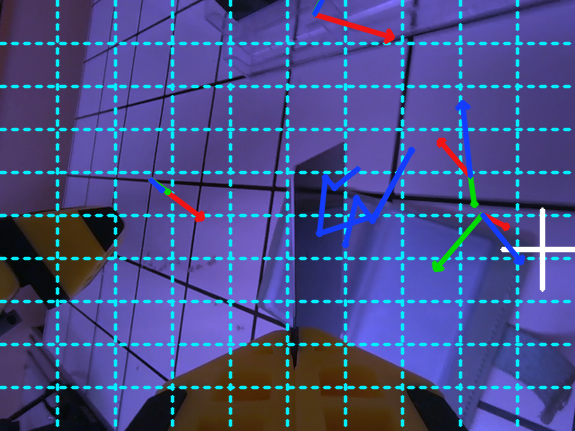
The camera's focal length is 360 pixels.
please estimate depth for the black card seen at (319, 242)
About 104 millimetres.
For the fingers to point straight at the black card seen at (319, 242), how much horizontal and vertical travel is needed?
Right 7 millimetres / up 20 millimetres.
